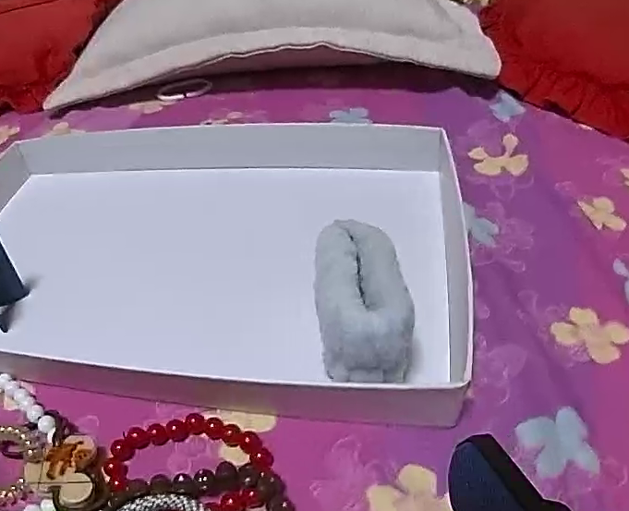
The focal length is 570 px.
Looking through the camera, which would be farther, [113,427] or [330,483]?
[113,427]

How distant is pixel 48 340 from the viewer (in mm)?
294

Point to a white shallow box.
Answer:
[455, 215]

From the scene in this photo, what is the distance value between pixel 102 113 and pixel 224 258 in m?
0.266

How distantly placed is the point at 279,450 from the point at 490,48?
1.284ft

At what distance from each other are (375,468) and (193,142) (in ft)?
0.894

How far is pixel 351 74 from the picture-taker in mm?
533

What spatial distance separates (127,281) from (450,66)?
1.047 ft

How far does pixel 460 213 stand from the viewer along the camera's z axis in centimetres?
30.5

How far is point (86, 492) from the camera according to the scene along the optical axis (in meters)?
0.206

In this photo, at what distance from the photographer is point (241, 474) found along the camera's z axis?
21.8cm

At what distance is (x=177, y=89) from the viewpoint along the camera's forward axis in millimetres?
533

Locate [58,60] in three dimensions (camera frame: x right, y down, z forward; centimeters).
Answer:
(-27.1, -21.8, 55.1)

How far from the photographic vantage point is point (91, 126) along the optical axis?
1.622ft

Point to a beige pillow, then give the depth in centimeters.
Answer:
(275,13), 47.7 centimeters

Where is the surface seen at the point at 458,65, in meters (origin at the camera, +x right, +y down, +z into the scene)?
(0.128, -0.161, 0.460)

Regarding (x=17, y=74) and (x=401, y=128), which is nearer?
(x=401, y=128)

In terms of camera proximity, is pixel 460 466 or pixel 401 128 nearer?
pixel 460 466

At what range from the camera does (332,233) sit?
28.2cm

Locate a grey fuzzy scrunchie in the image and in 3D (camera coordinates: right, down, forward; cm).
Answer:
[365,303], at (2.3, 2.1, 25.2)

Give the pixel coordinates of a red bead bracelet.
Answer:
(190, 441)
